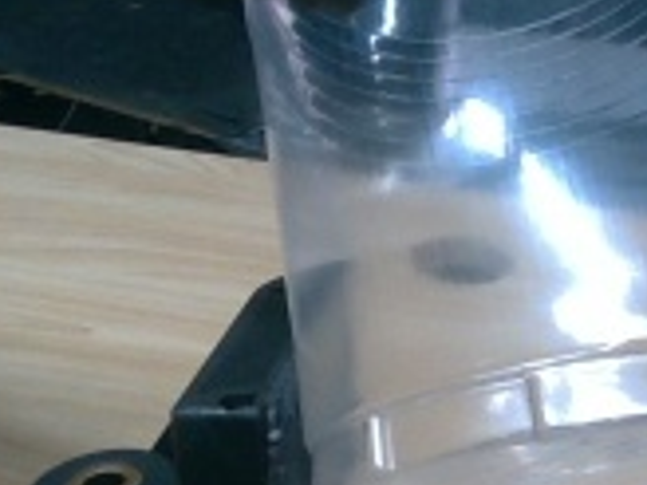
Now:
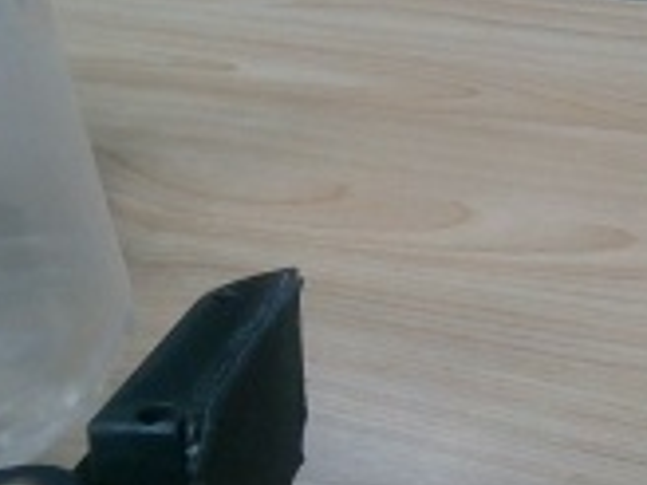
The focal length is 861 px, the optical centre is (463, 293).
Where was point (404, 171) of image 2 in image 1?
hidden
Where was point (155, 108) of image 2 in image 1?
[8, 368]
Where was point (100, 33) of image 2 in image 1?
out of view
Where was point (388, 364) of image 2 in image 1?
out of view
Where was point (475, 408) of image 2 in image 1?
out of view
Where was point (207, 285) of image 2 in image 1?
out of view
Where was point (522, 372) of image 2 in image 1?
out of view
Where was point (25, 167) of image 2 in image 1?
out of view
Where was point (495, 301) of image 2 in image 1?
out of view
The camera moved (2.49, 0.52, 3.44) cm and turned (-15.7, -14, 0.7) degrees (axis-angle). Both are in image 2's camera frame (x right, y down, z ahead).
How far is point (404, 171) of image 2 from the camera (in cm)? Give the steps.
Same point in image 1: hidden, so can't triangulate
Estimated depth ~ 28.1 cm
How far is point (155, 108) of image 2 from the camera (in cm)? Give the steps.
Same point in image 1: (8, 368)
Lens distortion: small
With the camera's turn undone = (8, 368) rotated by (15.7, 14, -0.7) degrees = (247, 137)
Disparity in x = 247 - 155 = 92 px
Pixels from centre = 247 - 463 = -216 px
Depth = (focal length * move right - pixels from centre * move ahead) / disparity = (861 * 2.49 - (-216) * 3.44) / 92 = (2143.89 - (-743.04)) / 92 = 2886.93 / 92 = 31.4 cm
